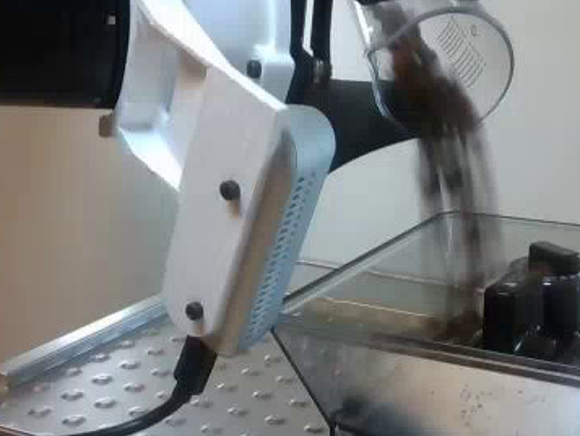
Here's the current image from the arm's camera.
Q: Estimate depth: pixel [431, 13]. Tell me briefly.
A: 36.5 centimetres, roughly.
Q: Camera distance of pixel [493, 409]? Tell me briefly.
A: About 30.2 centimetres from the camera.
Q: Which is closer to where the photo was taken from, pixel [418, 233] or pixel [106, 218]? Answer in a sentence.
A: The nearer one is pixel [418, 233].
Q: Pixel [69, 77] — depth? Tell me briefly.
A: Approximately 32.3 centimetres.
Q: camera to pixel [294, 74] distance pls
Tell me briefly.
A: Around 33.6 centimetres.
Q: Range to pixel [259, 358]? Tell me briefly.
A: Around 43.9 centimetres.
